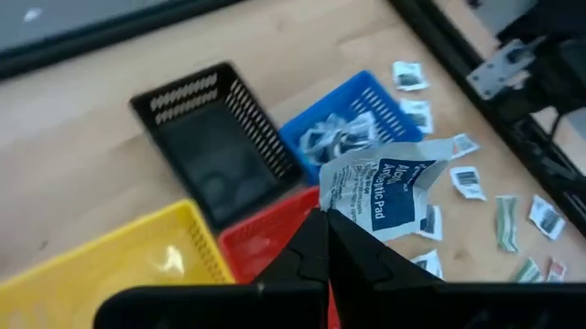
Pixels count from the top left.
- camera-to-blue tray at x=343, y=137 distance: 35.6 cm
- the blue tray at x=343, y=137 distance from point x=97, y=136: 26.9 cm
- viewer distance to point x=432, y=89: 47.7 cm
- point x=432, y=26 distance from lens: 51.1 cm
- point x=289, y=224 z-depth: 33.5 cm
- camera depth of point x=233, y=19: 40.7 cm
